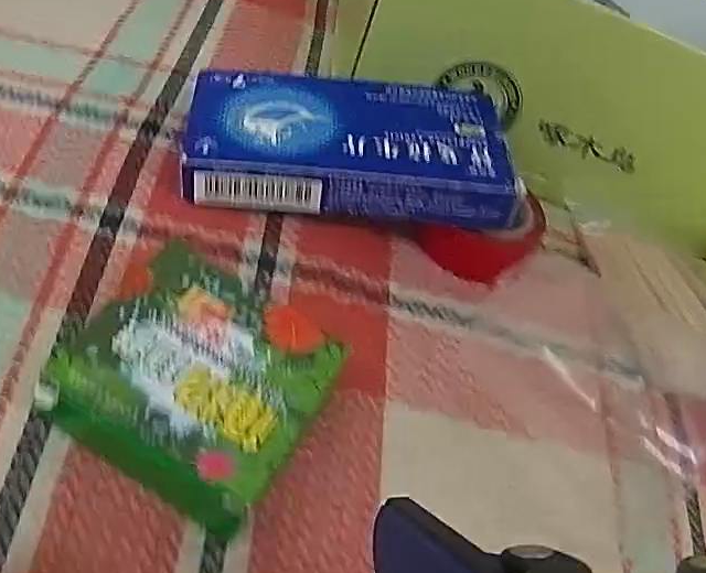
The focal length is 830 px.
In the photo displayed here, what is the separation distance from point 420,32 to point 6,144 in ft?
0.50

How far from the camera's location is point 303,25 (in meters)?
0.38

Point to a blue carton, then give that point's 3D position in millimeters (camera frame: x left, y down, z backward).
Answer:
(346, 148), at (1, -45, -267)

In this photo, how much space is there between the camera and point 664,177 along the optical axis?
0.33 metres

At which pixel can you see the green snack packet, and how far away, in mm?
(194, 392), 195 mm

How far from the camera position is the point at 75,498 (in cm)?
18.5

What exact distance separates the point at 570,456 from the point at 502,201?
84 millimetres

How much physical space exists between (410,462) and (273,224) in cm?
9.3

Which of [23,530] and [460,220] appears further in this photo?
[460,220]

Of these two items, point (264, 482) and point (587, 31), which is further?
point (587, 31)

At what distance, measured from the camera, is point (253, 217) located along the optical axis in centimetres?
27.1

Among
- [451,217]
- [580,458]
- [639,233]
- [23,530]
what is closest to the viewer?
[23,530]

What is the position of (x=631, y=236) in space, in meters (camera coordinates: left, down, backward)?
(-0.113, -0.020, -0.318)

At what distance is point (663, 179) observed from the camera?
0.33 m

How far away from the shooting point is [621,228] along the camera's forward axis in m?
0.32

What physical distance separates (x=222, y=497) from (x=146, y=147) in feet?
0.47

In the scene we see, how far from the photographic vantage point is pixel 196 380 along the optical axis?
0.650 feet

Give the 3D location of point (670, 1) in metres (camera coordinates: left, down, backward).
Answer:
(-0.187, -0.158, -0.423)

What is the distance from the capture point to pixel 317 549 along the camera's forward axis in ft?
0.66
